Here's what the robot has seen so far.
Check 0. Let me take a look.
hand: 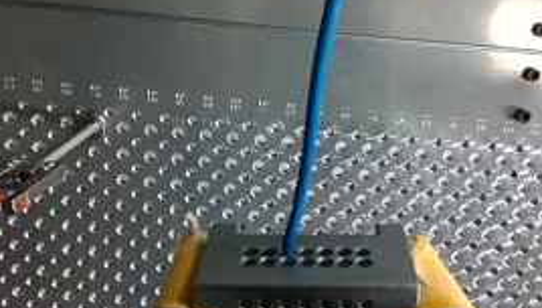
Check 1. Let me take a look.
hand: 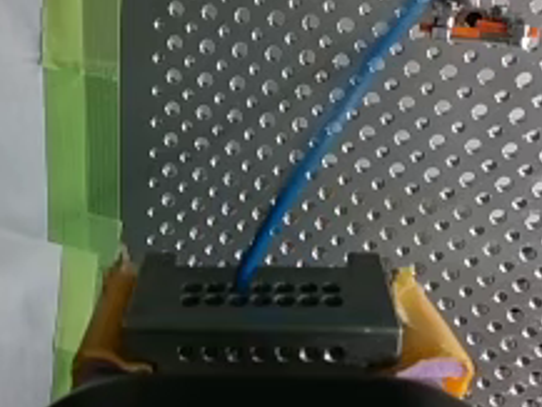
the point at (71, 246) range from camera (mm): 504
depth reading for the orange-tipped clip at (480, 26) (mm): 406
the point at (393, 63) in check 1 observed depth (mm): 425
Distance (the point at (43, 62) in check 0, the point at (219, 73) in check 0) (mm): 123
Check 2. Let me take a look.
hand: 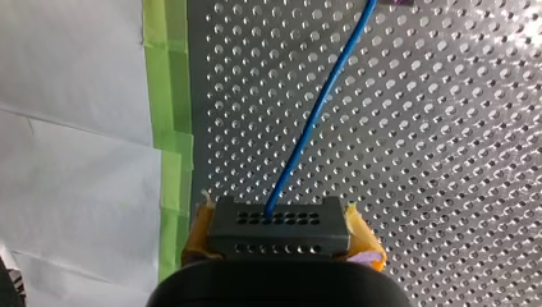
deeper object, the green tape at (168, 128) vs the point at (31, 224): point at (31, 224)
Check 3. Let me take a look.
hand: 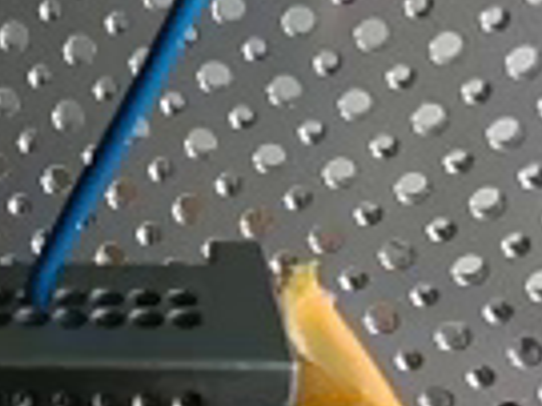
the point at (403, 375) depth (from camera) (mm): 368
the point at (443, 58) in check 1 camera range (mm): 419
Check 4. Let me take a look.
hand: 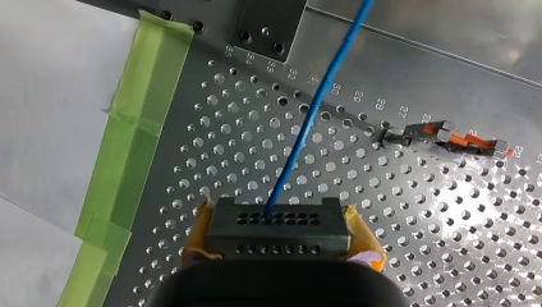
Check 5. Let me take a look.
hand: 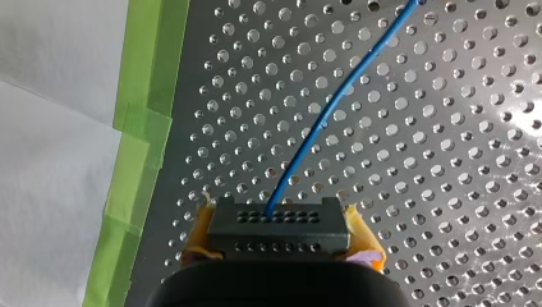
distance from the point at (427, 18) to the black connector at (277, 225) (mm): 219
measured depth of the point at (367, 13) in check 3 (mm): 341
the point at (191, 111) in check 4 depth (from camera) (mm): 345
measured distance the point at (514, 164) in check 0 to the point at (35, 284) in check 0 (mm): 380
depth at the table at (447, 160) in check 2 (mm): 401
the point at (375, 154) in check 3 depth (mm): 352
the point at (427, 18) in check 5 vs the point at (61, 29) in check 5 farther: point at (61, 29) in check 5
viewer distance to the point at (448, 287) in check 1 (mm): 463
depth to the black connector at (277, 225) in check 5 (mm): 115
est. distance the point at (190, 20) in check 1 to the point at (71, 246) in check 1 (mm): 174
